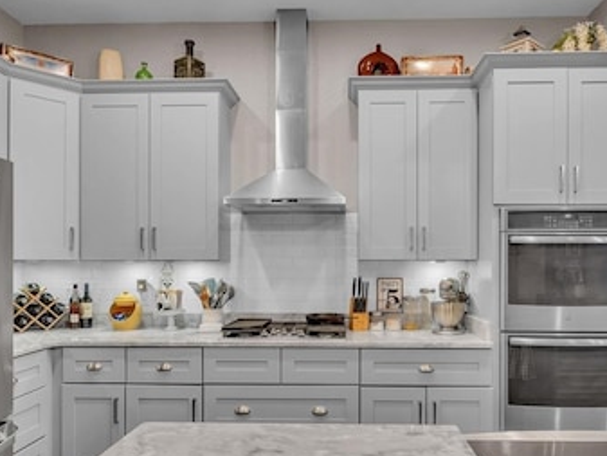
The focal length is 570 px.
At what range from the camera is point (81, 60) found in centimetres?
403

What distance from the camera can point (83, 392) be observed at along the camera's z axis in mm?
3214

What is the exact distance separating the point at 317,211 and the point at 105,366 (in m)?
1.58

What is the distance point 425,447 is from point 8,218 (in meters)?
1.83

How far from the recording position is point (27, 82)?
3489 millimetres

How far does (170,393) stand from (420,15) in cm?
283

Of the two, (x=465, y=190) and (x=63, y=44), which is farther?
(x=63, y=44)

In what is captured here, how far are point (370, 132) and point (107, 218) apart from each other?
5.58 feet

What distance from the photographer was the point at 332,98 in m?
3.87

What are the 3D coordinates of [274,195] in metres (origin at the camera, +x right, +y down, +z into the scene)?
(-0.16, -0.19, 3.35)

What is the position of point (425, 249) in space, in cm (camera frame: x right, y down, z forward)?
(74, 13, 338)

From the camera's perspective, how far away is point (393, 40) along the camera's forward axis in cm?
386

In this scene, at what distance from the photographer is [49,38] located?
4.05 meters

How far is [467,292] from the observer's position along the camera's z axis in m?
3.57

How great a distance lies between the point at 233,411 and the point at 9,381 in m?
1.23

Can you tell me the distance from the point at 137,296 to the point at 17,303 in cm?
71

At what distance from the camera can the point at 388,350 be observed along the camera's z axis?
121 inches

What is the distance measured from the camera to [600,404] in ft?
9.45

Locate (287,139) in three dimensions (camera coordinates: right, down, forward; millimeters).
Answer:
(-98, -565, 3716)
